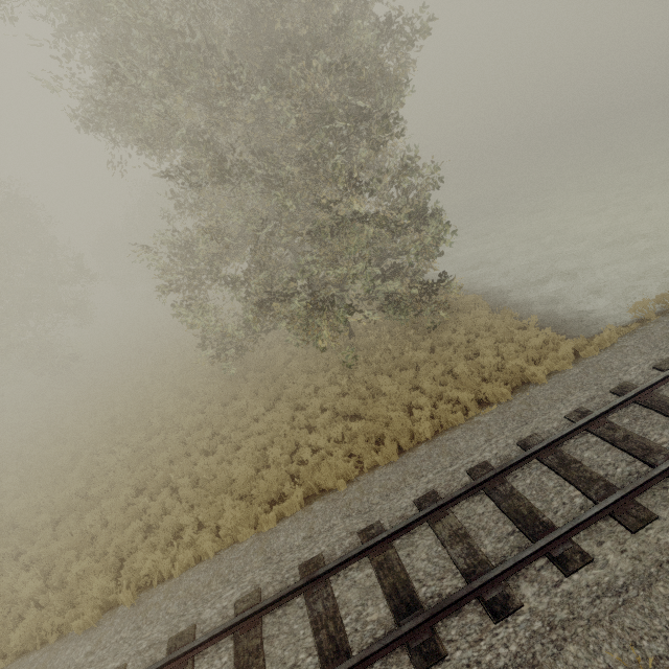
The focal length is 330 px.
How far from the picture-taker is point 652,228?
18.0 metres

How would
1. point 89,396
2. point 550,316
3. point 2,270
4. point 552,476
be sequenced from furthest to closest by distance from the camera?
point 2,270 → point 89,396 → point 550,316 → point 552,476

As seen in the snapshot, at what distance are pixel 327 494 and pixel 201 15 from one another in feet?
42.4

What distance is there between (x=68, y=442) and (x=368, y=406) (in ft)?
53.2

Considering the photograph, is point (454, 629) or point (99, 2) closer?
point (454, 629)

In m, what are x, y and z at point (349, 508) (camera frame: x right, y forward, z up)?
(0.36, 8.02, -4.17)

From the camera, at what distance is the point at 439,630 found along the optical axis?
534 centimetres

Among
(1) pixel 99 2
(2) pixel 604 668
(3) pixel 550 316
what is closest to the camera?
(2) pixel 604 668

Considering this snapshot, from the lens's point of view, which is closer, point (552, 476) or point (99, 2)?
point (552, 476)

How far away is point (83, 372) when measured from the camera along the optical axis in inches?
1097

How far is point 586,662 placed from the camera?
4633 millimetres

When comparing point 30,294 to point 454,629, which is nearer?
point 454,629

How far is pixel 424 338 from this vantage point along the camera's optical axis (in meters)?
14.5

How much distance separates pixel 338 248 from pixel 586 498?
8.30 metres

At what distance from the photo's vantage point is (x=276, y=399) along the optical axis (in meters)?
14.7

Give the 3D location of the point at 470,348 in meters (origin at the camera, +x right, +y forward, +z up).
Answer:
(5.11, 12.52, -0.53)

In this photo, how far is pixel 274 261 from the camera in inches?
485

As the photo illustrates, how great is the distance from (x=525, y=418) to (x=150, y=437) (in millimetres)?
14855

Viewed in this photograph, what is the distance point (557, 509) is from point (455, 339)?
759 cm

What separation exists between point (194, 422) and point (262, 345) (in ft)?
21.9

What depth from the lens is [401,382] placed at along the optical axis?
40.5 feet
